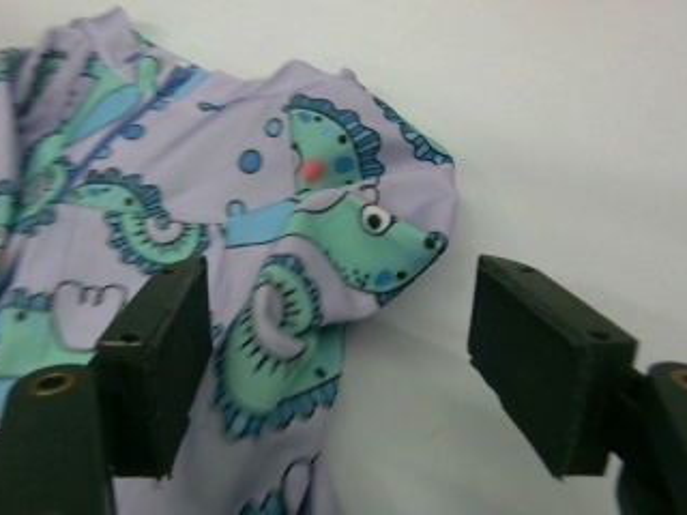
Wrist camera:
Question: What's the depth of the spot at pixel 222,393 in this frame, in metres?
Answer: I'd estimate 0.091 m.

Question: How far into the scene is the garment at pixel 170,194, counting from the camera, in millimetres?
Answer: Roughly 153 mm.

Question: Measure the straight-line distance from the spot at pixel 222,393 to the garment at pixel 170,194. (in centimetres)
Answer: It's about 8.6 cm.

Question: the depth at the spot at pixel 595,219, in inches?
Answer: The depth is 6.0 in.

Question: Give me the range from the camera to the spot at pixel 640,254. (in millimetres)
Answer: That's 146 mm.

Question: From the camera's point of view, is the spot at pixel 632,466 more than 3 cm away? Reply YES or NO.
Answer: YES

